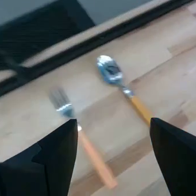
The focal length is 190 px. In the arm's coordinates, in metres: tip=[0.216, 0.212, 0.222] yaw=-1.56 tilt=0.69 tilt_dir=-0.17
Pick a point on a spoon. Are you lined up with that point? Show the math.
Spoon: pixel (125, 91)
Where the gripper would land if it went straight down: (83, 147)
Error right in the image ≈ 0.078 m
Error up in the image ≈ 0.107 m
Image right, in the arm's axes = (cos(yaw), sin(yaw)) = (cos(-1.56), sin(-1.56)) = (0.011, -1.000)
Image up, in the arm's axes = (-sin(yaw), cos(yaw)) = (1.000, 0.011)
Move = error right × image right + error up × image up = 0.078 × (0.011, -1.000) + 0.107 × (1.000, 0.011) = (0.108, -0.077) m
Target = tip + move = (0.216, 0.212) + (0.108, -0.077) = (0.324, 0.135) m
Length of the move = √(0.108² + (-0.077)²) = 0.133 m
Lined up (within 0.02 m)? 0.133 ≥ 0.02, so no
